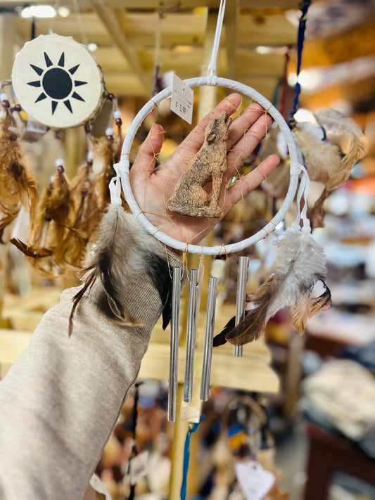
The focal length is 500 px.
* **the white hanging cord at (x=298, y=198) span across:** 1 centimeter
* **length of the white hanging cord at (x=298, y=198):** 6 centimeters
* **the white wrapped hoop real width:** 16 centimeters
* **the silver wind chime tube at (x=174, y=347) overall length:** 14 centimeters
